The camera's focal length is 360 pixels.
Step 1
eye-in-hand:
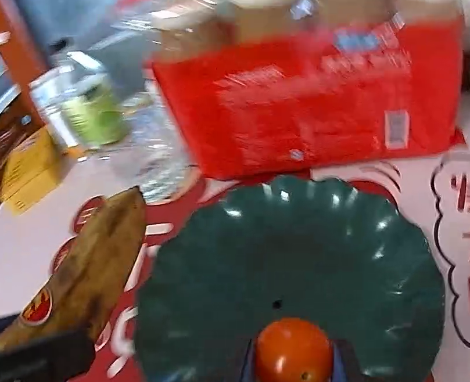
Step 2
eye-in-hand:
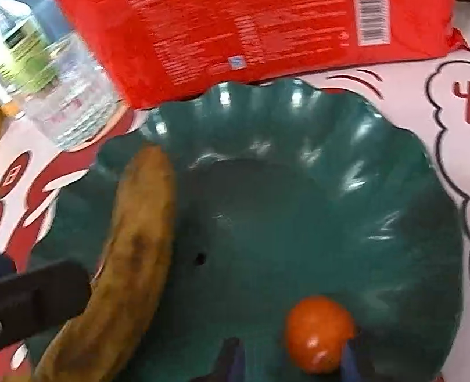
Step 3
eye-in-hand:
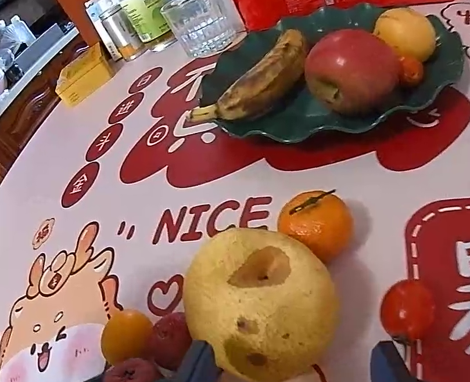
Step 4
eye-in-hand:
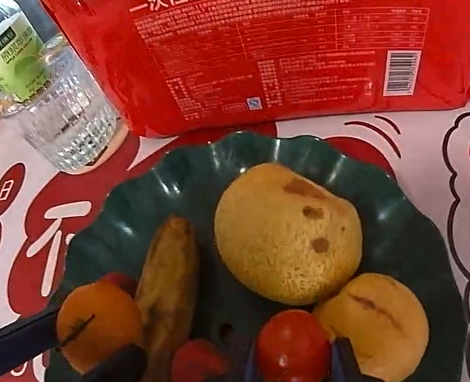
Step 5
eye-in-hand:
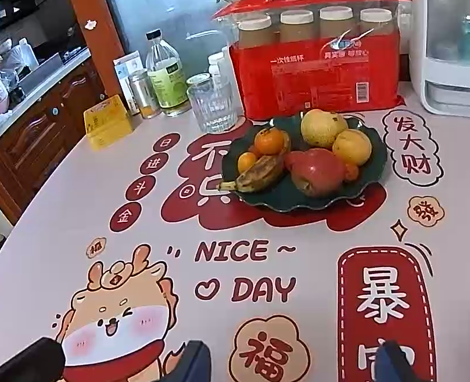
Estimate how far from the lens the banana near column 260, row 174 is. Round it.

0.47 metres

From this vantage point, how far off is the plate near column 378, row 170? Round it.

0.44 metres

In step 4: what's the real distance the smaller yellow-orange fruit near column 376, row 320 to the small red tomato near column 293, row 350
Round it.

0.04 metres

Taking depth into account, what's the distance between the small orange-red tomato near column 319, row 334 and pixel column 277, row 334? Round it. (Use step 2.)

0.03 metres

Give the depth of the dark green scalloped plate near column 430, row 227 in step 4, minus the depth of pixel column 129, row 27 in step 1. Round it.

-0.13 metres

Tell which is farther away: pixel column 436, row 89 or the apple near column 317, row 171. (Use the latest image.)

pixel column 436, row 89

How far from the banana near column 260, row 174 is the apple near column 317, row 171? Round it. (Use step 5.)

0.08 metres

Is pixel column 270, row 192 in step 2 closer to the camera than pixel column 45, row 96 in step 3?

yep

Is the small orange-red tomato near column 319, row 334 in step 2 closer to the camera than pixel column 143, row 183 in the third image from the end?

yep

